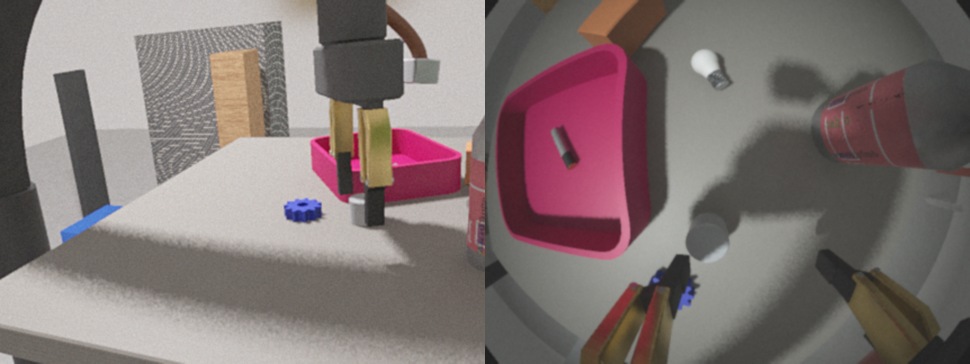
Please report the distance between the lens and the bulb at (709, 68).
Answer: approximately 110 millimeters
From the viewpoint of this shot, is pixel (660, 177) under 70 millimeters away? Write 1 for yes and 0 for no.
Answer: 0
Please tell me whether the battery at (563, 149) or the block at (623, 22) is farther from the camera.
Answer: the battery
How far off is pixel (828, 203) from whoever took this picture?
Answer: approximately 147 millimeters
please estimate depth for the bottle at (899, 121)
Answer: approximately 53 millimeters
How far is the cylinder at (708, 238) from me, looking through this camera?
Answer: approximately 114 millimeters
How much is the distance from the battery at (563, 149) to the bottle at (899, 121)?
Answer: approximately 227 millimeters
